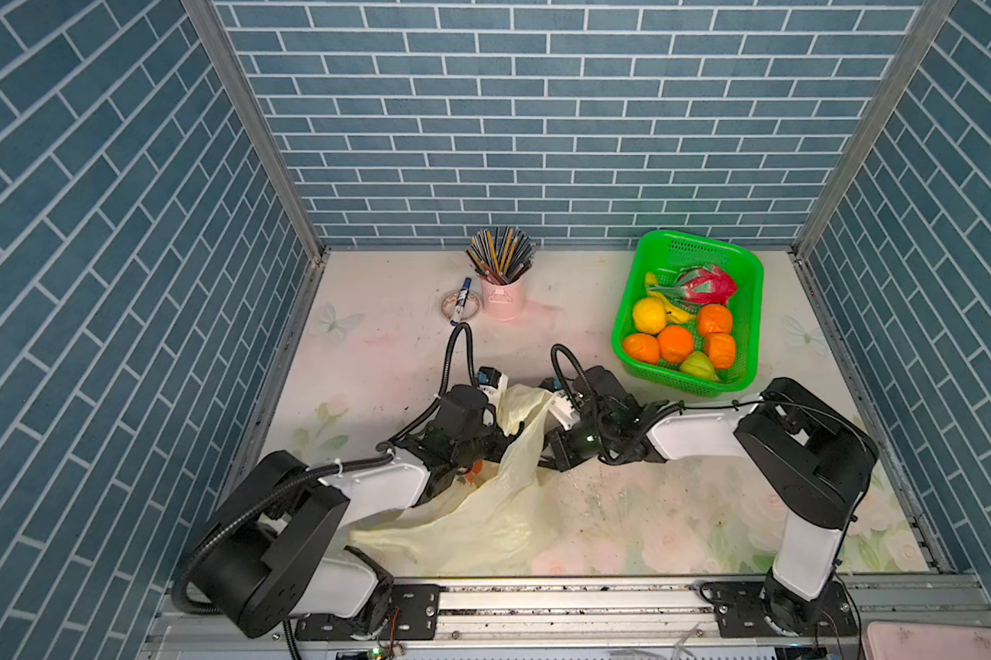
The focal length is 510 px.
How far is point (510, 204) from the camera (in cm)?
117.1
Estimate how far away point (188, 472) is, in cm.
81.5
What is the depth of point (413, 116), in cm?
99.9
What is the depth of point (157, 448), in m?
0.749
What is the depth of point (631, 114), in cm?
100.2
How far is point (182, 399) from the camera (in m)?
0.803
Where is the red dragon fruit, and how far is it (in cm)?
(701, 284), 106.5 cm
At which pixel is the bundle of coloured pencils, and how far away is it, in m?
(502, 256), 1.056 m
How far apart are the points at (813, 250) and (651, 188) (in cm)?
45.3
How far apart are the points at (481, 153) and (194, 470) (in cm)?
76.9
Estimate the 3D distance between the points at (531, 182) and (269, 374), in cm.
68.7
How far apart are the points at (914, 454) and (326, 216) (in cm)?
129.1
